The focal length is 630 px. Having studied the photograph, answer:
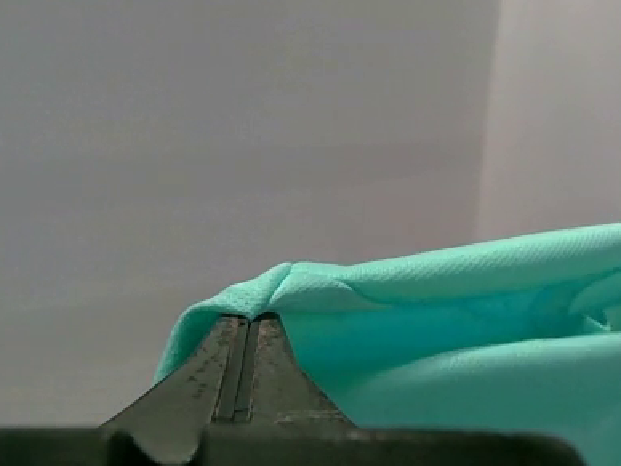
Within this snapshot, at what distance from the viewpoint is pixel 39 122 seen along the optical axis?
2.125ft

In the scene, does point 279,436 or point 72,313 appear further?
point 72,313

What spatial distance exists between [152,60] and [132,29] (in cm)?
3.9

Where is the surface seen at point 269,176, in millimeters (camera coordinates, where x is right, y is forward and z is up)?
(-54, 830, 73)

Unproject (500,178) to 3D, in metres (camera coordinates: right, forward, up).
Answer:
(0.308, 1.044, 0.088)

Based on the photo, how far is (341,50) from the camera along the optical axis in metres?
0.853

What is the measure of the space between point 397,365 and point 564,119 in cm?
85.9

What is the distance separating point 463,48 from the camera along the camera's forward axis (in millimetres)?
988

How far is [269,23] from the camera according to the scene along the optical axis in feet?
2.558

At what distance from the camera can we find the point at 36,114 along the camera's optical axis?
2.112 feet

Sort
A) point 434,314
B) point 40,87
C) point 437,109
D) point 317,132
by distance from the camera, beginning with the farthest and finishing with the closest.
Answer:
point 437,109 → point 317,132 → point 40,87 → point 434,314

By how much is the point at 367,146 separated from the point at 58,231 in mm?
448

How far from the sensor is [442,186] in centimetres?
103.0

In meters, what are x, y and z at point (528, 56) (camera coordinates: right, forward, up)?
(0.331, 0.981, 0.267)

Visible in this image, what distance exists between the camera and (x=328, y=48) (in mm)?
839

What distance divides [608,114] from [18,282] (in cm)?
79.6

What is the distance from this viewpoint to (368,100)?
2.954ft

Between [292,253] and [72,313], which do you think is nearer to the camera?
[72,313]

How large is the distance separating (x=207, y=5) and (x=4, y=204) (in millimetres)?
319

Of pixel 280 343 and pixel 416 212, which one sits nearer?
pixel 280 343

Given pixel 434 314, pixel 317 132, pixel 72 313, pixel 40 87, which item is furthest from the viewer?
pixel 317 132

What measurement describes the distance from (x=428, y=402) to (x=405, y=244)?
2.721 ft

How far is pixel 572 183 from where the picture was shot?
37.24 inches
